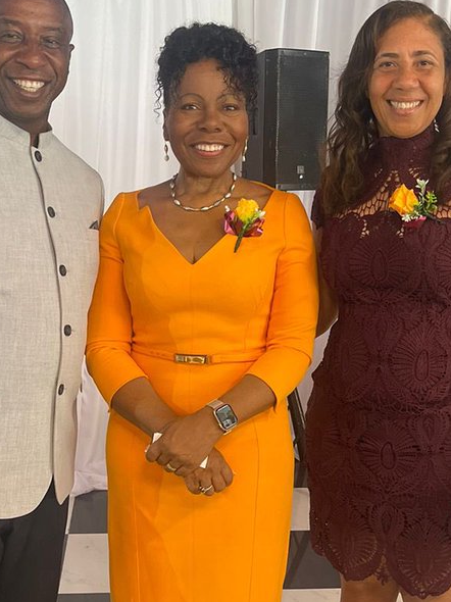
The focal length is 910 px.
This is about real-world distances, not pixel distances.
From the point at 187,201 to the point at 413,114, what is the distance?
46 centimetres

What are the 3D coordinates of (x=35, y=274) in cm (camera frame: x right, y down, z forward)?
(-34, -5, 163)

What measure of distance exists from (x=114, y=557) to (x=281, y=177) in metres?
2.07

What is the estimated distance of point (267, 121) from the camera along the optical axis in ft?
11.6

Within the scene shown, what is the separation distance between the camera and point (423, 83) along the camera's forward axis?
1.76 m

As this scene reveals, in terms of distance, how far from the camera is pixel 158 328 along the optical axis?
176 cm

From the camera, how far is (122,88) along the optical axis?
421 cm

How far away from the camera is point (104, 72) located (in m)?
4.10

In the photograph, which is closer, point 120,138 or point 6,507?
point 6,507

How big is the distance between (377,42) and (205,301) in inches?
23.7

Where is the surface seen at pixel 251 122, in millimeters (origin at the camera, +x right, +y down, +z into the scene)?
(53, -364, 1893)

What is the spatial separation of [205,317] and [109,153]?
2.59 metres

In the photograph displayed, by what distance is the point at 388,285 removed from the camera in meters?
1.76

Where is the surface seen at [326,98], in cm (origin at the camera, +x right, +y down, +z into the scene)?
(40, -80, 367)

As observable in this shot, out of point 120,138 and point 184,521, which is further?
point 120,138

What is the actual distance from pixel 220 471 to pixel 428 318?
49 cm

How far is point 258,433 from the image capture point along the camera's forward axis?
1740 mm

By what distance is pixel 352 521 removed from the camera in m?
1.80

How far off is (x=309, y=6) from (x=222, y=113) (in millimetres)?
2973

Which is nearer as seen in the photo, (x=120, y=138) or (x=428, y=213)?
(x=428, y=213)

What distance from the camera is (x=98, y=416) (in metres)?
4.19
